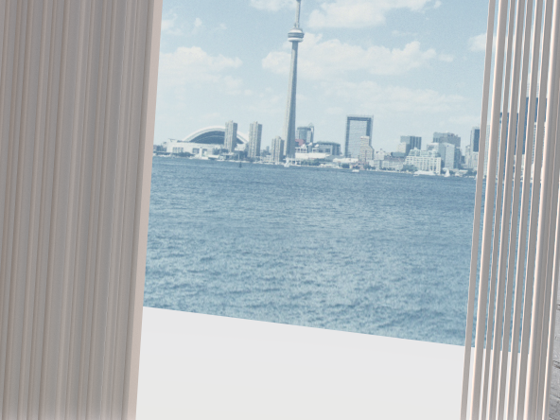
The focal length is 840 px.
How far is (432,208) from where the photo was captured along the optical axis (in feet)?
101

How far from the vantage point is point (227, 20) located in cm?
3217

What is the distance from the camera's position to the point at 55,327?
6.86 feet

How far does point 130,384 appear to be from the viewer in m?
2.14

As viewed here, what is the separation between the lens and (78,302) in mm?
2093

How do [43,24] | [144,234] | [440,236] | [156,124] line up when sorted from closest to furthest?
[43,24]
[144,234]
[440,236]
[156,124]

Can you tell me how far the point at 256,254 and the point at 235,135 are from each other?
4657 millimetres

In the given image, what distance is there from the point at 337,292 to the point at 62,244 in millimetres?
29834

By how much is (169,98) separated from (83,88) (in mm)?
31239

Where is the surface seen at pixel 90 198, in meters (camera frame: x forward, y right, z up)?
(2.07, -0.47, 0.03)

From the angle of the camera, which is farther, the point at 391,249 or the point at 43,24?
the point at 391,249

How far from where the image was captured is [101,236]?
2082 mm

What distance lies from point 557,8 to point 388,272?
29.1 meters

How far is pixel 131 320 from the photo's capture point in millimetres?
2122

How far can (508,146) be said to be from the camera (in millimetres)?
2449

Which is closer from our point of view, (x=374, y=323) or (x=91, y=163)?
(x=91, y=163)

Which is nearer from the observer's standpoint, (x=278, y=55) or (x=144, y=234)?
(x=144, y=234)

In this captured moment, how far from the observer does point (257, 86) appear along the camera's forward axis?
105ft

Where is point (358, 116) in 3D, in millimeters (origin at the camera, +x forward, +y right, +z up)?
(31243, 2859, 3446)

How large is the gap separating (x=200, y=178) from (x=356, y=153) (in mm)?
6121

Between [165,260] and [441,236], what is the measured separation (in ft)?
34.8

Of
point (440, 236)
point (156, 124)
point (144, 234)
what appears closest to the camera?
point (144, 234)

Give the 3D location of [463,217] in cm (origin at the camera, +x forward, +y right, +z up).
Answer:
(3059, 646, -23)
